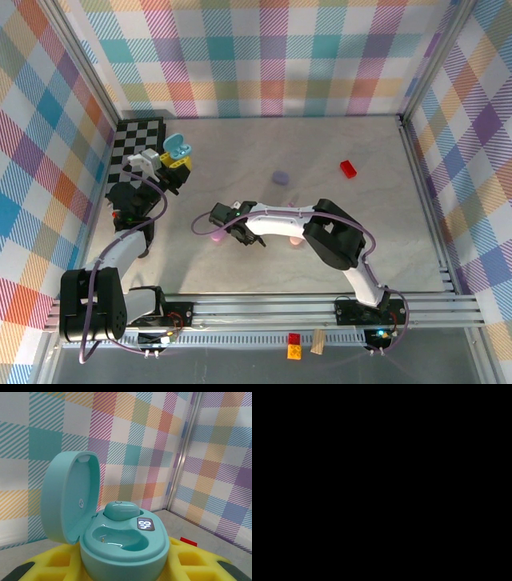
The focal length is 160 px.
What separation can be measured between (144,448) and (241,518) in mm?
565

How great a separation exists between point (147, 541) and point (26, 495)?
1.589ft

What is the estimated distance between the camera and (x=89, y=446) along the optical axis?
0.530 m

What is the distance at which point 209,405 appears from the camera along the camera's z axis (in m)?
0.802

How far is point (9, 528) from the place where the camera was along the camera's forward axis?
1.462ft

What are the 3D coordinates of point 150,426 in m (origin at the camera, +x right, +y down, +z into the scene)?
(0.122, -0.270, 0.692)

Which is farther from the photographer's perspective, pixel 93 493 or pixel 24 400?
pixel 24 400

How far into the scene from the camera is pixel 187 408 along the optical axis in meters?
0.829

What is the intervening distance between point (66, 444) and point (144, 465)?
1.273 feet

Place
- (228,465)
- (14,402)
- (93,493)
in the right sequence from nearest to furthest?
(93,493)
(14,402)
(228,465)

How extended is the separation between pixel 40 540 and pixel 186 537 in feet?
1.879

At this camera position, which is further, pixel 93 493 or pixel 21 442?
pixel 21 442

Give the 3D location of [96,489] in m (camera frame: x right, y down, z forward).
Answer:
(-0.017, 0.002, 0.100)

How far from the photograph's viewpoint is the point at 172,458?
0.884 meters

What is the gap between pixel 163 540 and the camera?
65 millimetres

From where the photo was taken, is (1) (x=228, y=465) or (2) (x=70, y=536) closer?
(2) (x=70, y=536)

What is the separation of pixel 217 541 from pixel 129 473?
0.501 m

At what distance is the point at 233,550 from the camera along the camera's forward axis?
0.644 meters

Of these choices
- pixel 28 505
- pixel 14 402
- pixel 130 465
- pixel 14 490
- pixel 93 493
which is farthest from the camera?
pixel 130 465

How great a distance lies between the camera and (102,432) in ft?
1.790

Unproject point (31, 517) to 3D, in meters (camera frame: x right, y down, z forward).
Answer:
(-0.286, 0.095, 0.478)

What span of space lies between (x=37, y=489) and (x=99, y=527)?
46.2cm

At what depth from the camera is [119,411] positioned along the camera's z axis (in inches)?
22.13
